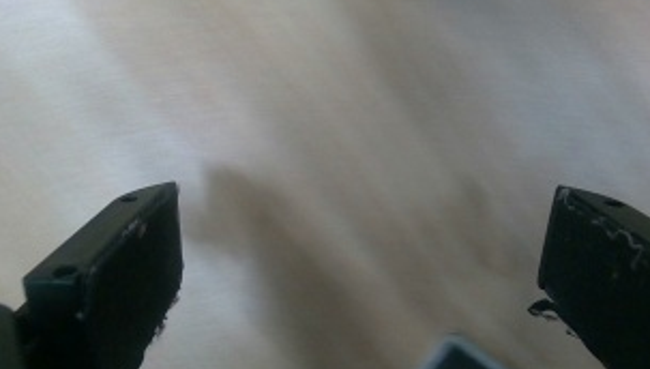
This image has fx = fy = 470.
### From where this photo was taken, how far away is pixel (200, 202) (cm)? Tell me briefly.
Roughly 11.7 cm from the viewpoint.

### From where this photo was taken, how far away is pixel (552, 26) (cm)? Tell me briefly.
Roughly 11.5 cm from the viewpoint.

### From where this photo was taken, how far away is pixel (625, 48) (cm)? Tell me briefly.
Roughly 11.6 cm from the viewpoint.

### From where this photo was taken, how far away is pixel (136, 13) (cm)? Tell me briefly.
Roughly 11.3 cm from the viewpoint.

